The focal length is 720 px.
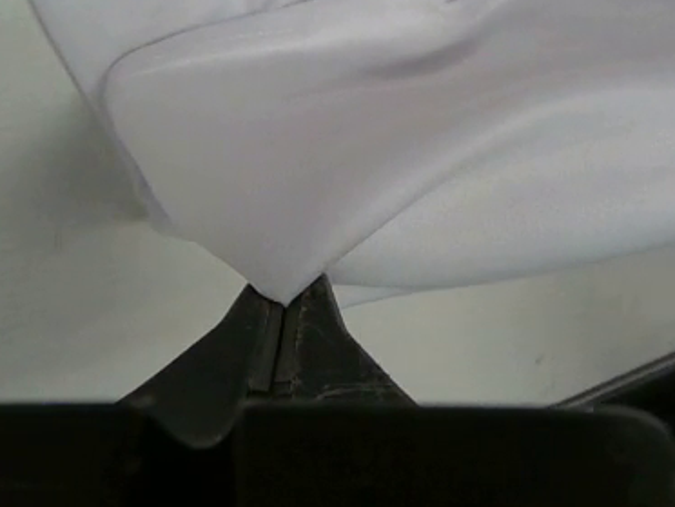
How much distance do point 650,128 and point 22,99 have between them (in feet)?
0.669

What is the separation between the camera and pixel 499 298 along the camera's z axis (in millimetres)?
408

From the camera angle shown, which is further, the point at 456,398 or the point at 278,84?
the point at 456,398

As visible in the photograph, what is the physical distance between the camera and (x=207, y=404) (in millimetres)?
80

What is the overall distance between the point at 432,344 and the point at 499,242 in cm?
24.2

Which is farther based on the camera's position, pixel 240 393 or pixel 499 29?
pixel 499 29

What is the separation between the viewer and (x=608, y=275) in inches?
17.48

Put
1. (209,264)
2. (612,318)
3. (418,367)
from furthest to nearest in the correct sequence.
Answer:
(612,318) > (418,367) > (209,264)

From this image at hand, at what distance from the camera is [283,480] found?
3.5cm

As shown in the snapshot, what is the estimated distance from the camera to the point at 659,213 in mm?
177

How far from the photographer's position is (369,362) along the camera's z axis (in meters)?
0.096

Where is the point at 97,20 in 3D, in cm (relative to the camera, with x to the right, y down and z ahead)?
(-8.5, -8.3, 24.5)

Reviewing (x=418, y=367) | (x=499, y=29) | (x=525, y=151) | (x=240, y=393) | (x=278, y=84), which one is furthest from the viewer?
(x=418, y=367)

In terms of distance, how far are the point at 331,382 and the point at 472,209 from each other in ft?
0.270

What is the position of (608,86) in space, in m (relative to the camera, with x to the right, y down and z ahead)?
(0.066, -0.041, 0.173)

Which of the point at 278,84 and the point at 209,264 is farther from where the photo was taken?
the point at 209,264

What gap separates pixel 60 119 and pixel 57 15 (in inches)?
1.47

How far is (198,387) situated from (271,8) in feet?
0.703

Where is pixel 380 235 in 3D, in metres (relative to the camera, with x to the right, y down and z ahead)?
(0.009, -0.004, 0.151)

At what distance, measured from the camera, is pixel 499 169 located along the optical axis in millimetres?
162

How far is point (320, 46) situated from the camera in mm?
267

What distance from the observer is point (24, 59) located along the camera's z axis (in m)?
0.241

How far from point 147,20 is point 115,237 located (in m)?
0.087
